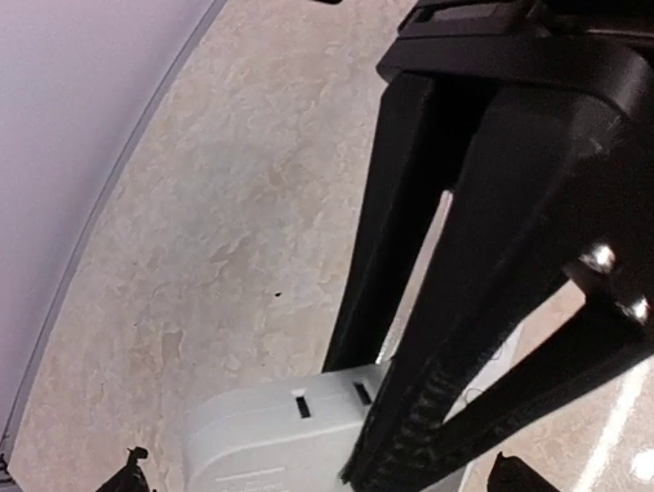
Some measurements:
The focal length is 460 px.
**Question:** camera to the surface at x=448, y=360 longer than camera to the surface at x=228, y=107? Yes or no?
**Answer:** No

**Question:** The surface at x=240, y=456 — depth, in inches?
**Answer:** 3in

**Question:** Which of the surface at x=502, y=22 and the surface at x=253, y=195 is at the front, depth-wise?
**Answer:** The surface at x=502, y=22

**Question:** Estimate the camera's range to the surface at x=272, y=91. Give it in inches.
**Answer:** 20in

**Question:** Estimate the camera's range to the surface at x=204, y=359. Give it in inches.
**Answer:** 18in

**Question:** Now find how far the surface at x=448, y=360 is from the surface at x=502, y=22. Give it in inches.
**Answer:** 2in

